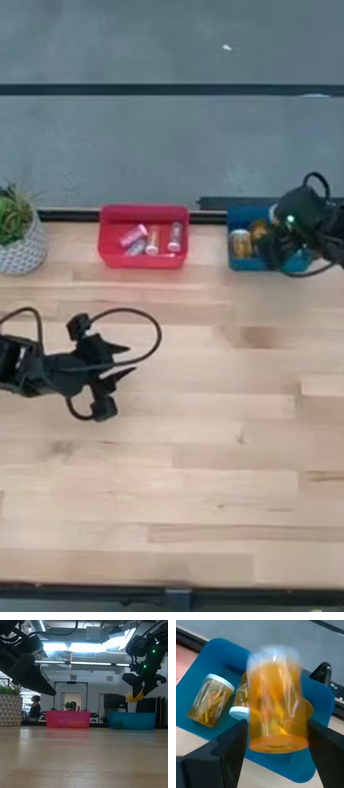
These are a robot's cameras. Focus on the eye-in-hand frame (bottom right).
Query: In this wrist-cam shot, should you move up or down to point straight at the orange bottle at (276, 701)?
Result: Up.
